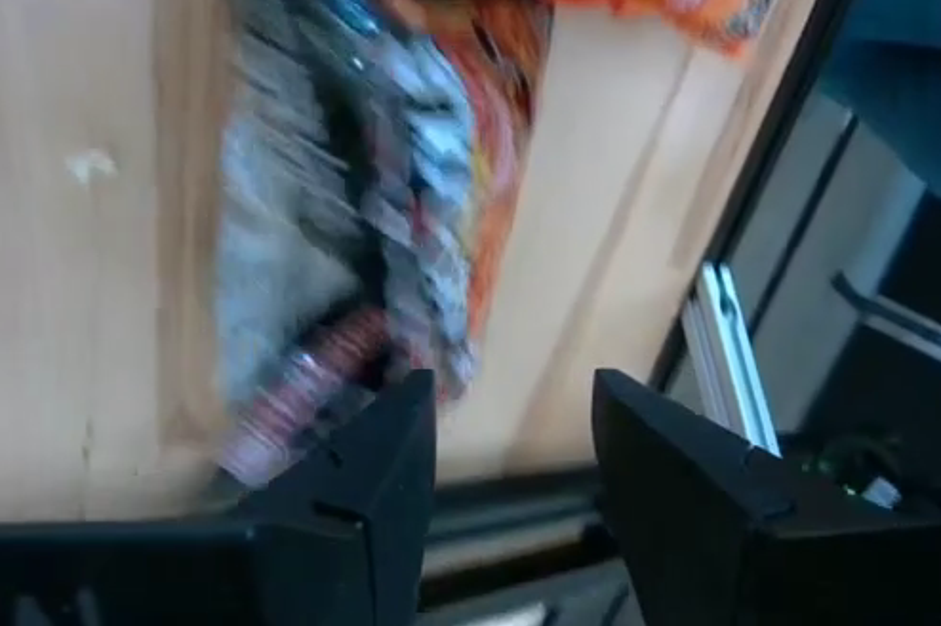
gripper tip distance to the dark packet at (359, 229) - 3.3 in
